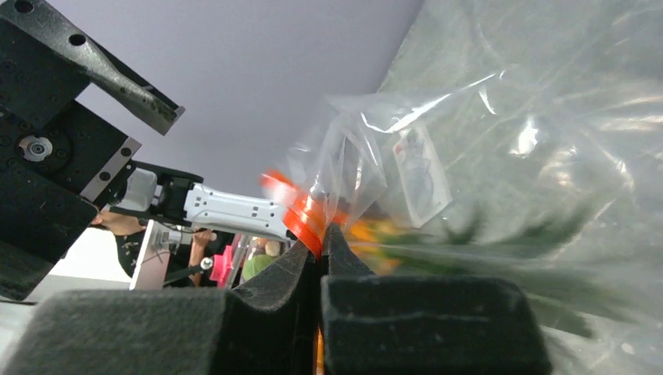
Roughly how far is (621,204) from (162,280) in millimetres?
1087

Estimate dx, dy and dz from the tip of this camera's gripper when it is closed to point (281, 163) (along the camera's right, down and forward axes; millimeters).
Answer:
(-126, -70, 640)

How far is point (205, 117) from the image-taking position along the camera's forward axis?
690 millimetres

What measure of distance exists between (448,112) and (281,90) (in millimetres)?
352

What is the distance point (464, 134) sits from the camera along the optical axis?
18.24 inches

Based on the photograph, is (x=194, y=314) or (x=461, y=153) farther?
(x=461, y=153)

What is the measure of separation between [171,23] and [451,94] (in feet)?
1.61

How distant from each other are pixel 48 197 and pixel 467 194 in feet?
1.35

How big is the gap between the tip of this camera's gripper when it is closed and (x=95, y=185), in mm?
164

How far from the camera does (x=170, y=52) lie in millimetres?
610

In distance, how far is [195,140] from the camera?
0.71 meters

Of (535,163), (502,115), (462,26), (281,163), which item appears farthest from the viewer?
(281,163)

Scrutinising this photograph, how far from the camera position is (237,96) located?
0.68 m

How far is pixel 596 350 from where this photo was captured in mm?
271

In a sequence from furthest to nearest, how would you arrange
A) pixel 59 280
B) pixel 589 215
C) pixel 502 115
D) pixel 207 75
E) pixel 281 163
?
pixel 59 280, pixel 281 163, pixel 207 75, pixel 502 115, pixel 589 215

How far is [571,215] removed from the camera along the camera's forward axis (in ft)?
1.03

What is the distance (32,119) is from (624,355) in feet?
1.42

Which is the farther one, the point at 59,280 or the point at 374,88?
the point at 59,280

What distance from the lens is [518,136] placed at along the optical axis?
1.267ft

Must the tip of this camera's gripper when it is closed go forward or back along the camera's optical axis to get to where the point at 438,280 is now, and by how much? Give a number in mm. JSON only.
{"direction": "back", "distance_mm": 115}

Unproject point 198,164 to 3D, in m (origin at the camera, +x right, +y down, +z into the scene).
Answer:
(-0.305, -0.047, 0.744)

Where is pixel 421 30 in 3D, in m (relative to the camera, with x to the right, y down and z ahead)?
(0.156, -0.289, 0.626)

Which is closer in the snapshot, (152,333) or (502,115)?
(152,333)

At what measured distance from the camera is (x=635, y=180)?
0.28 m

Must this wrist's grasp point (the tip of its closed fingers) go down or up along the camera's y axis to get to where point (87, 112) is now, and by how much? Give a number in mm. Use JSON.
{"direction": "up", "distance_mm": 66}

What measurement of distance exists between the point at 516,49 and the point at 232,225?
46.0 centimetres

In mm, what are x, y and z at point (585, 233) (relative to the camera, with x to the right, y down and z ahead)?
(221, 43, 299)
